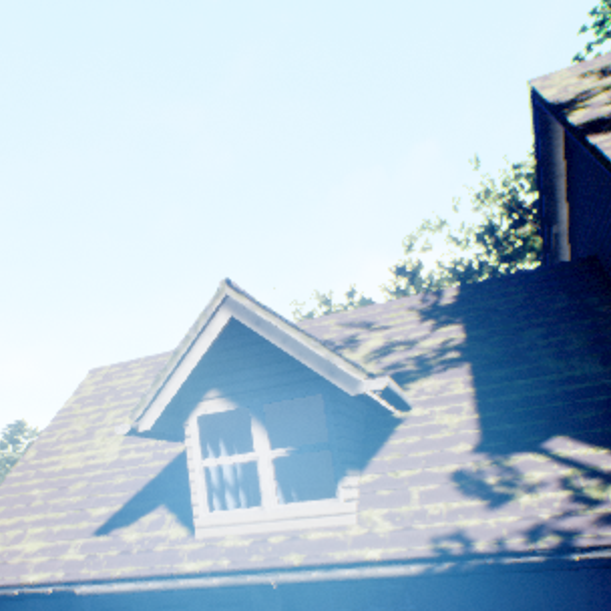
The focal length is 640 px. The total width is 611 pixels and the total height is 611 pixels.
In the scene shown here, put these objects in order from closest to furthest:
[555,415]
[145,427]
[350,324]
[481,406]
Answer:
1. [145,427]
2. [555,415]
3. [481,406]
4. [350,324]

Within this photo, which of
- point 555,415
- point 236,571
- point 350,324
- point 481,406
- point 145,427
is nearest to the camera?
point 236,571

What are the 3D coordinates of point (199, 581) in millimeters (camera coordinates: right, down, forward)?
(-1259, 3344, 7213)

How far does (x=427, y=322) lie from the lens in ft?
39.6

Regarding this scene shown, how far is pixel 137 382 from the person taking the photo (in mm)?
13292

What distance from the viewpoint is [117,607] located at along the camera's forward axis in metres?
10.4

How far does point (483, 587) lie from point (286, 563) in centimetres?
259

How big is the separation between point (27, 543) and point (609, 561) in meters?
7.61

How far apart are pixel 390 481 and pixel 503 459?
1327 mm

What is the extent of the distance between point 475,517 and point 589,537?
1.10 meters

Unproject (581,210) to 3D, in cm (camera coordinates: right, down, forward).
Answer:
(481, -151, 1327)

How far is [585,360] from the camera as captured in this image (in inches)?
379

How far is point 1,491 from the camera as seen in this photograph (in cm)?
1056

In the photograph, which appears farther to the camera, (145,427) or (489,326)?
(489,326)

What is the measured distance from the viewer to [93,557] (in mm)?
8153

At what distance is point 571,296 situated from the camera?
11474 millimetres

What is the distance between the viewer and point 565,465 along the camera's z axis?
7728 mm

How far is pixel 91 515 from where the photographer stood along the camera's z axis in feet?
29.9

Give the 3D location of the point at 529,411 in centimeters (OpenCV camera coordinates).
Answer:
(281, 146, 886)

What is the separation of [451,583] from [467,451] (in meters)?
1.70

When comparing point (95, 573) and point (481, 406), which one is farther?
point (481, 406)

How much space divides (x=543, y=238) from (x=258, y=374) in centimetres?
913

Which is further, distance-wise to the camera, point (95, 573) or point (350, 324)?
point (350, 324)
